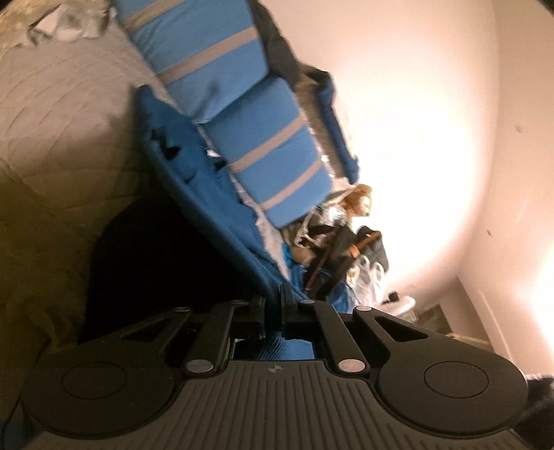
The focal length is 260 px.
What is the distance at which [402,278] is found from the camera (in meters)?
2.624

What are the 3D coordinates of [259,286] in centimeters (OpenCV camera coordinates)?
(-0.8, 2.8, 12.9)

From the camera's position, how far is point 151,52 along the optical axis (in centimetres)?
49.4

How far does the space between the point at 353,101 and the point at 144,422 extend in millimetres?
1355

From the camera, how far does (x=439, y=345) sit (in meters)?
0.062

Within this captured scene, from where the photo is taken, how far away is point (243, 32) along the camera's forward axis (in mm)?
569

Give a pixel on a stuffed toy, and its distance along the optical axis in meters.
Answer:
(360, 201), 1.420 meters

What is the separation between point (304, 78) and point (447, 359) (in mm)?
1074

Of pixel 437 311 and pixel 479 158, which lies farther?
pixel 437 311

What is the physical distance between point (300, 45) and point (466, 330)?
163.56 inches

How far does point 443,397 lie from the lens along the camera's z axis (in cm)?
4.2

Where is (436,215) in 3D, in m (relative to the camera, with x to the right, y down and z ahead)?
(1.429, -0.142, 1.954)

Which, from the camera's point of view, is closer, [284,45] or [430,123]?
[284,45]

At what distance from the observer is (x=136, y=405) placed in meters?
0.042

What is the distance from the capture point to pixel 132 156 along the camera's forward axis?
0.354 metres

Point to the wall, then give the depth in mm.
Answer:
[433, 114], 1243 mm

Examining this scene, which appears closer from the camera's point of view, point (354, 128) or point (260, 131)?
point (260, 131)

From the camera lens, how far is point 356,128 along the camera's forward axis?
4.051 feet

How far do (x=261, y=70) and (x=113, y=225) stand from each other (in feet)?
2.251

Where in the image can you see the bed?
(52, 145)
